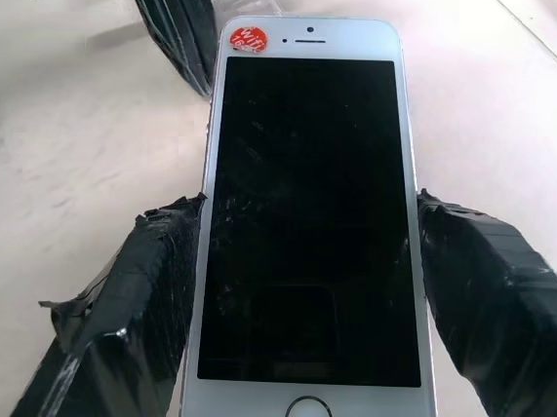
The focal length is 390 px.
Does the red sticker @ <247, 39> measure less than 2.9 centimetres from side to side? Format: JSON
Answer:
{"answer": true}
